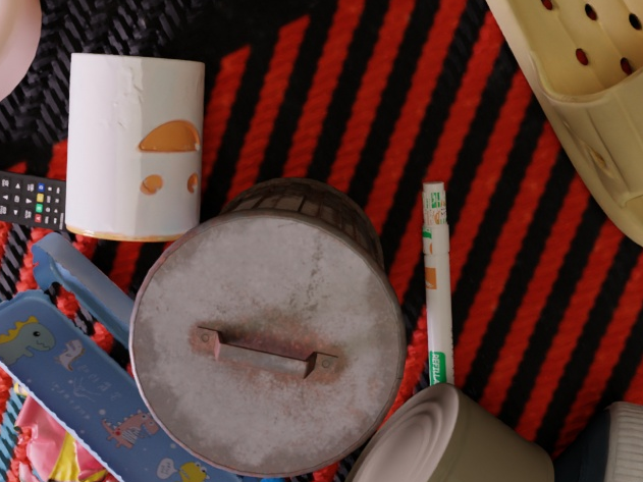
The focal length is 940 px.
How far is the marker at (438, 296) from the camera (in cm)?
61.0
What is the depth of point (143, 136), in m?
0.529
